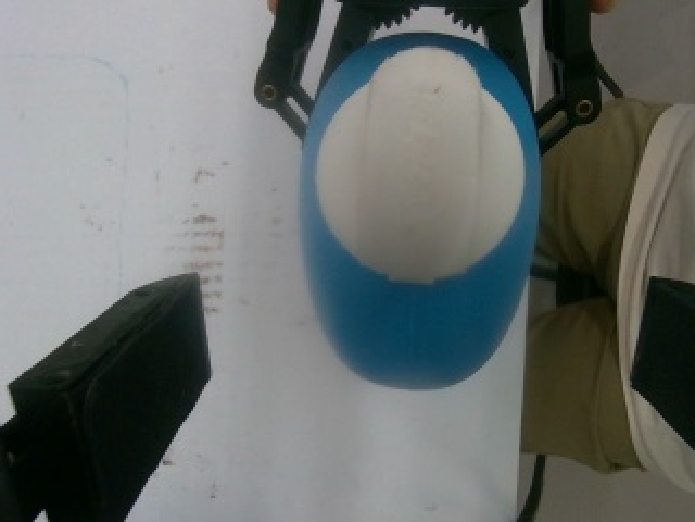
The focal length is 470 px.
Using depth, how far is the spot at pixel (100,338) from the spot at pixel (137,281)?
Around 30.5 cm, point to point.

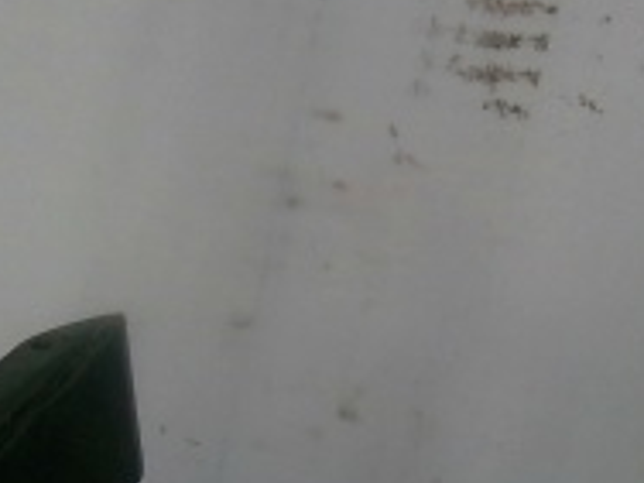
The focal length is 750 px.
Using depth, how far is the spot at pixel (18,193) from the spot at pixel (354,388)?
Around 14.0 cm, point to point.

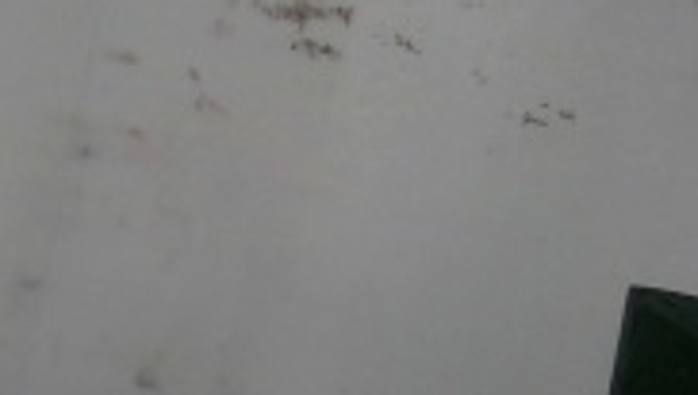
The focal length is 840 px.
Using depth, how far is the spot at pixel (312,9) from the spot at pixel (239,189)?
Around 5.9 cm, point to point.

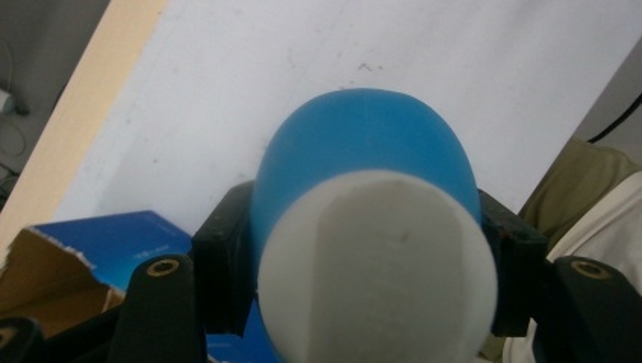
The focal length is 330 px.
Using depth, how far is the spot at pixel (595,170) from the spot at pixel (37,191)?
Around 80.0 cm, point to point.

